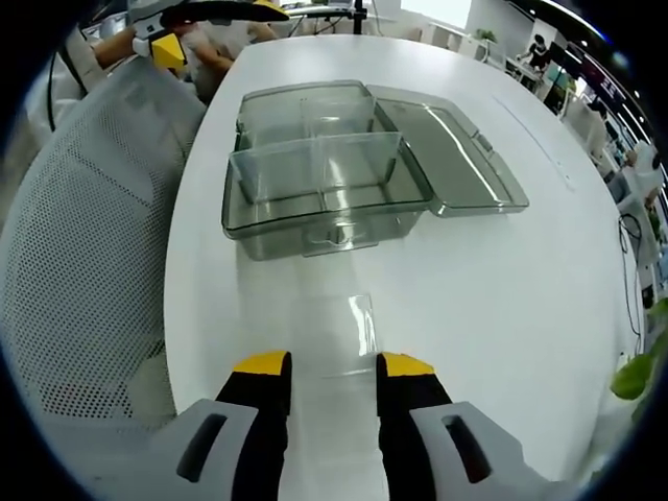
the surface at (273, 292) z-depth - 13.7 centimetres
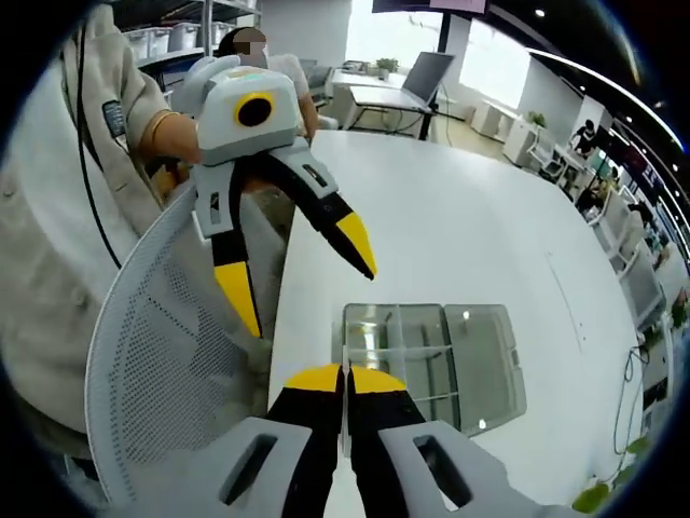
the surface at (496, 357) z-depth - 22.8 centimetres
